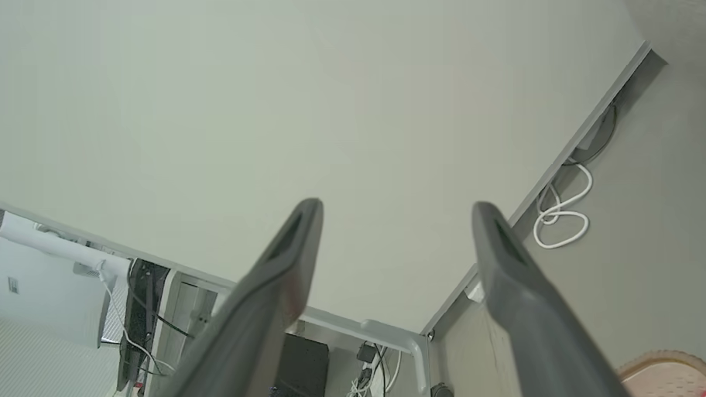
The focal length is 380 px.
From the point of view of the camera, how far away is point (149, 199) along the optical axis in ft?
2.927

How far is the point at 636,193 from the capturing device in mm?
620

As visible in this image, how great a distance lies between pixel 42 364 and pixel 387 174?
3230mm

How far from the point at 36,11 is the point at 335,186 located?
23.89 inches

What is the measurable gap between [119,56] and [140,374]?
1.304m

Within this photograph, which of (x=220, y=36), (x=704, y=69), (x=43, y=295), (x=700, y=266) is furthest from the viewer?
(x=43, y=295)

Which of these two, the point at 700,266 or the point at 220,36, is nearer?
the point at 700,266

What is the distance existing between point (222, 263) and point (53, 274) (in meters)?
0.699

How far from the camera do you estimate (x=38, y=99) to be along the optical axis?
0.783 meters

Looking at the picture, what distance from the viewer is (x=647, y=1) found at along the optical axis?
305 millimetres

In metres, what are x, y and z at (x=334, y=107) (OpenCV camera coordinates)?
(-0.037, -0.175, 0.736)

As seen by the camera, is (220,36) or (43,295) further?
(43,295)

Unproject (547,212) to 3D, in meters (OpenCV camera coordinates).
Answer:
(0.442, 0.033, 0.817)

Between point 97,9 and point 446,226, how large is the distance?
30.82 inches

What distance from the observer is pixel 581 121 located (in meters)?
0.704

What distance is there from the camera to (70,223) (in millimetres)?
947

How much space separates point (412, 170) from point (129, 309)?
1.040 m

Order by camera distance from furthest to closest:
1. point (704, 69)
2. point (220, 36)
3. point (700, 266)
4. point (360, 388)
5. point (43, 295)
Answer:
point (360, 388)
point (43, 295)
point (220, 36)
point (700, 266)
point (704, 69)

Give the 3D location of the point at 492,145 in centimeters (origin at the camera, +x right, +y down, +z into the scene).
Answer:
(28.5, -10.8, 74.9)

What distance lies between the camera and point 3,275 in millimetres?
1289

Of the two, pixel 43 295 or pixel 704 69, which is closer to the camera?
pixel 704 69

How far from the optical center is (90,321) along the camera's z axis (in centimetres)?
139.4

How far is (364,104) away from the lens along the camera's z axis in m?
0.729
